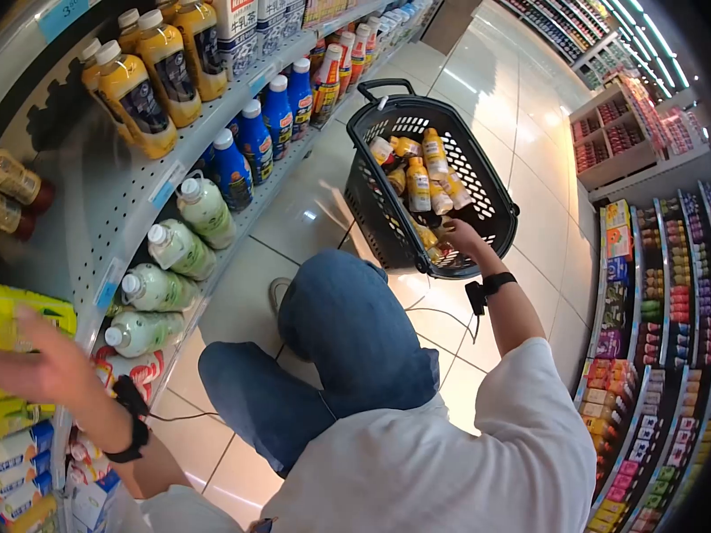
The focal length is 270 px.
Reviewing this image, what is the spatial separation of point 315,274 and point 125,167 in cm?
35.9

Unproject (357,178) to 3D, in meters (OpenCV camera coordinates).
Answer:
(0.010, -0.283, 0.852)

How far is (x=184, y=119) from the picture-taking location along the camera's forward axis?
31.5cm

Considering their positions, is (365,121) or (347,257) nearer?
(347,257)

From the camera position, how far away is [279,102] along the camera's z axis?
1.705ft

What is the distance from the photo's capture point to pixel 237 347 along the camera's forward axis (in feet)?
1.988

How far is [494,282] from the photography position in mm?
453

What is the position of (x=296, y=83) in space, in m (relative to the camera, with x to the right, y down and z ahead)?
(-0.131, -0.442, 0.538)

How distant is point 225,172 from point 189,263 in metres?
0.201

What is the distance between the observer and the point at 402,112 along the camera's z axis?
67.6 centimetres

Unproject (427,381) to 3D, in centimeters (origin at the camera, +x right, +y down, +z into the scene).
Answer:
(13.6, 20.9, 46.1)

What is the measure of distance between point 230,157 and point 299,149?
1.083ft

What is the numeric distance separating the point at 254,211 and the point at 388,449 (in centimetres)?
64.4

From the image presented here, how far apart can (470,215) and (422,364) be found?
1.776 ft

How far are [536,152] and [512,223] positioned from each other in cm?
122.5

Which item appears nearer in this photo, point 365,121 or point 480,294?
point 480,294

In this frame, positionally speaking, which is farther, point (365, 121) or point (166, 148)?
point (365, 121)

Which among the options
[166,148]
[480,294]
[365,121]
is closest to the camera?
[166,148]

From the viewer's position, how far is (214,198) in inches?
17.15

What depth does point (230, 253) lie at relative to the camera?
0.682 meters

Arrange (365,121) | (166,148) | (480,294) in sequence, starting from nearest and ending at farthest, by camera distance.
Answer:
(166,148) < (480,294) < (365,121)

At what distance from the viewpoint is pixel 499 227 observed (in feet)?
2.292

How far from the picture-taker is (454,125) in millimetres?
684
